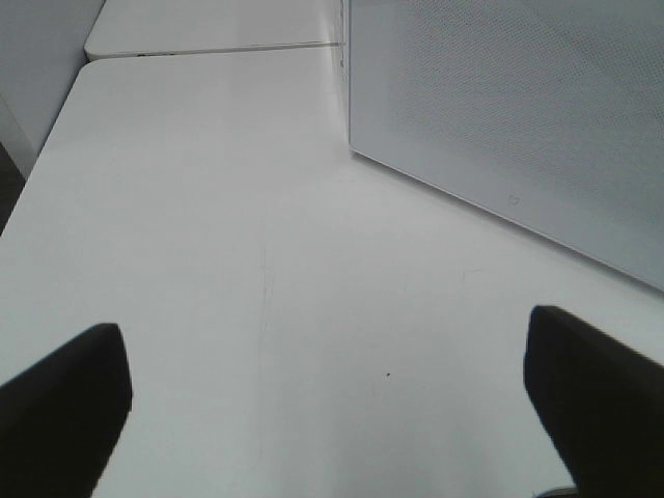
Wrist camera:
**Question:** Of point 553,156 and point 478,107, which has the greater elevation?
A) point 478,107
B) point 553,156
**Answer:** A

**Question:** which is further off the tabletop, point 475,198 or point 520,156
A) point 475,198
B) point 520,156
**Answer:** B

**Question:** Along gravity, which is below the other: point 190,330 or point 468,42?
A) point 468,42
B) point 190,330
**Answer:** B

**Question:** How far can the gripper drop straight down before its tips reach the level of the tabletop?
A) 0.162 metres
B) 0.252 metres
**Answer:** B

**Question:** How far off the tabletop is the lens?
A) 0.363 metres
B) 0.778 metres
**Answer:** A

